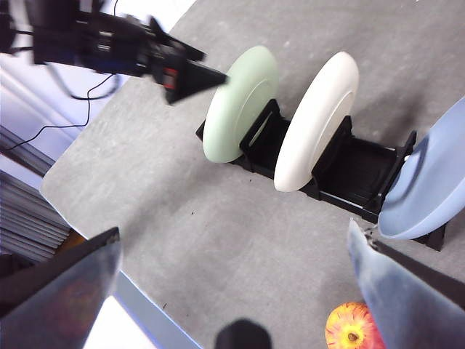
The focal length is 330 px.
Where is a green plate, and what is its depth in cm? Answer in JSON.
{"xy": [240, 105], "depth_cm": 46.6}
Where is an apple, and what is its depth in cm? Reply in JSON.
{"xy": [351, 327], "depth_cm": 5.4}
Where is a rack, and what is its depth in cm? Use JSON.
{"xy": [348, 175], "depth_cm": 50.1}
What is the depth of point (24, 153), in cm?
136.8
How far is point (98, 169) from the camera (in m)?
0.775
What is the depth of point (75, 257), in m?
0.085
